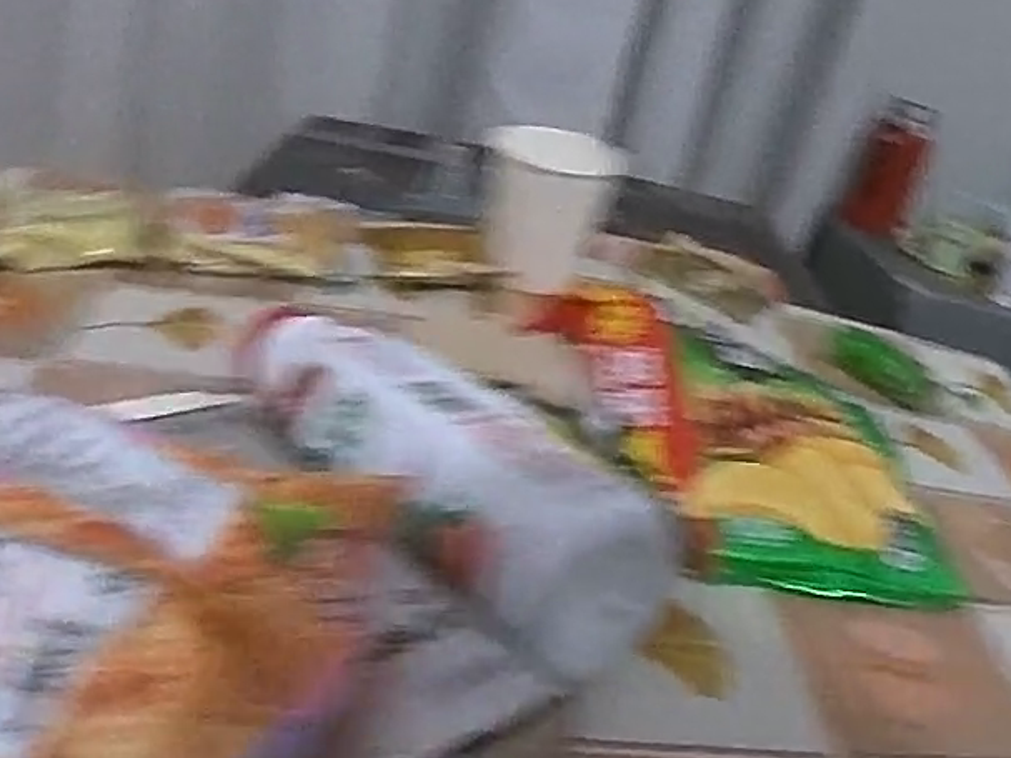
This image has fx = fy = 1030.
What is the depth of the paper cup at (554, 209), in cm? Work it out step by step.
True size ≈ 6.8 cm
Opposite edges: (485, 208), (605, 211)
Apparent size = √((605 - 485)² + (211 - 208)²) = 120 px
Distance = focal length × true size / apparent size = 1030 × 6.8 / 120 = 58.4 cm
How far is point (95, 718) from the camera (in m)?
0.190
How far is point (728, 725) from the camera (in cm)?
31.8
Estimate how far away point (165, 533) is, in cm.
23.9
